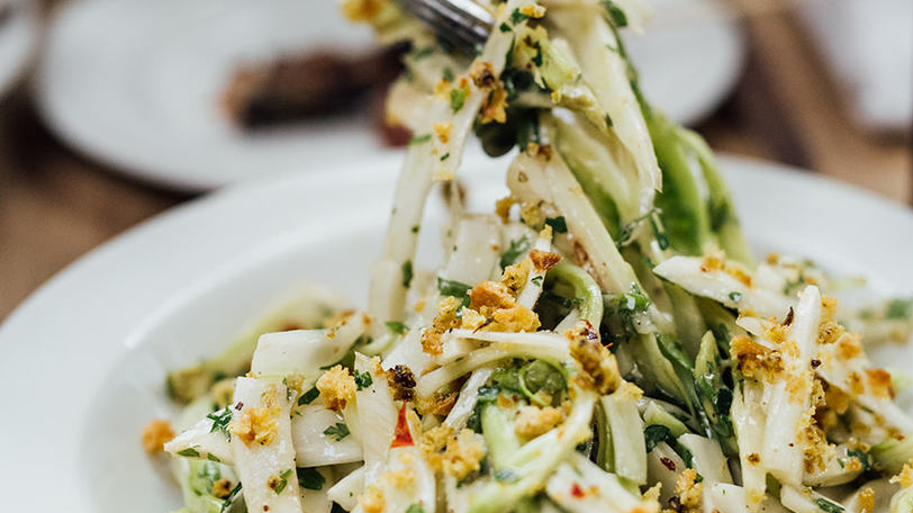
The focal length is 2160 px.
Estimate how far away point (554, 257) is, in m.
0.48
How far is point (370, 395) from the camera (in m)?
0.46
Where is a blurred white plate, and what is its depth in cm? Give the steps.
Location: (264, 10)
Edge pixels: (42, 66), (728, 23)
Span in pixels = √((728 - 42)² + (66 - 23)²) = 687 px
Physical span ≈ 22.5 cm
Depth = focal length × physical span / span in pixels = 2160 × 22.5 / 687 = 70.7 cm
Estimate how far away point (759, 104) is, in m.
0.68
